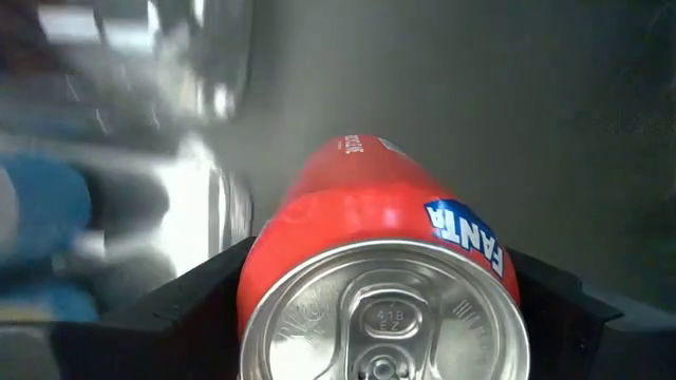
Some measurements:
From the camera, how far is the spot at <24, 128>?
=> about 225mm
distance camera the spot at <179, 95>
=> about 233mm
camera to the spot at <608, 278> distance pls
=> about 250mm
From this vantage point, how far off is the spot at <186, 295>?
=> about 66mm
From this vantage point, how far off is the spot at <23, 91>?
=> about 226mm
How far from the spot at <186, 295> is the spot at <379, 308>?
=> about 37mm
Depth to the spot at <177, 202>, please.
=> about 230mm
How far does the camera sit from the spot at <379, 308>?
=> about 63mm
